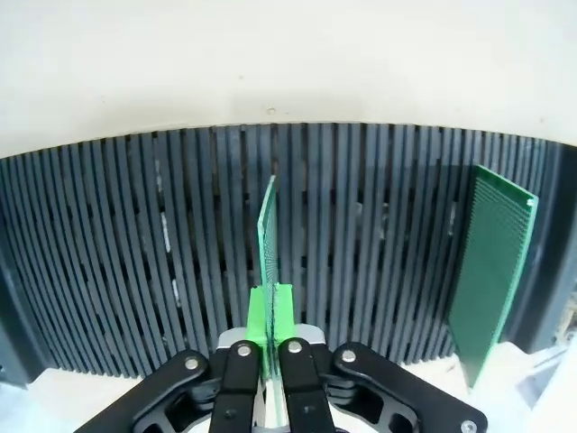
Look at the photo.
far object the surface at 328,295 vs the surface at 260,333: The surface at 328,295
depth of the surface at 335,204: 180 mm
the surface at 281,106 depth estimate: 180 mm
